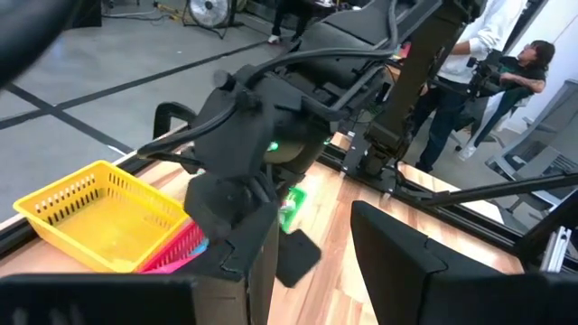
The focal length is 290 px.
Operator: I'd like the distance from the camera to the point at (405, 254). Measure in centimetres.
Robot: ~6.7 cm
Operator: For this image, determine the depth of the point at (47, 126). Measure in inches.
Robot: ~66.2 in
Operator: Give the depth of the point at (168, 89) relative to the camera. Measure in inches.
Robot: ~95.3 in
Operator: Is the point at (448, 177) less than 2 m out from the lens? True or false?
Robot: false
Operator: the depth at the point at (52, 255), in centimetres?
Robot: ~33.4 cm
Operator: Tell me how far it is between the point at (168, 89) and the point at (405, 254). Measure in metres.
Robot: ~2.655 m
